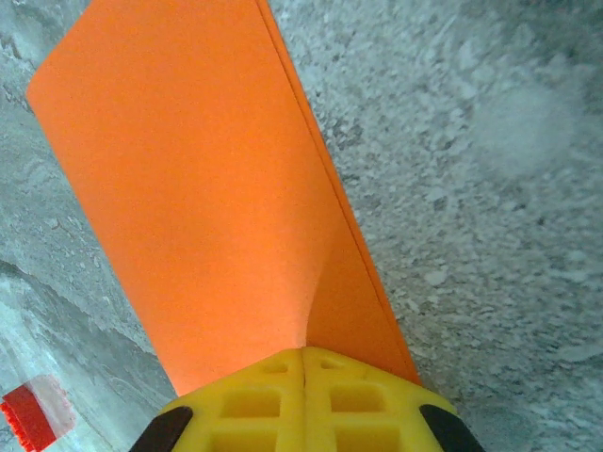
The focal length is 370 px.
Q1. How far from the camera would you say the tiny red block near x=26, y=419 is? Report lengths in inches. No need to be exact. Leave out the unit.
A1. 15

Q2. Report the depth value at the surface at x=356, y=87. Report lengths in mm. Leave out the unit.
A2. 60

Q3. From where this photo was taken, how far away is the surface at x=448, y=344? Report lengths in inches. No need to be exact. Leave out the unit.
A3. 3

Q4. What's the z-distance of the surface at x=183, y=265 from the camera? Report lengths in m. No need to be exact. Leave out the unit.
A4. 0.11

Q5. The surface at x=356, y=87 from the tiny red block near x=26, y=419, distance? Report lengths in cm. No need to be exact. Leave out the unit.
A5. 48

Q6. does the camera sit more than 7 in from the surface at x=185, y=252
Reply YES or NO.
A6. NO

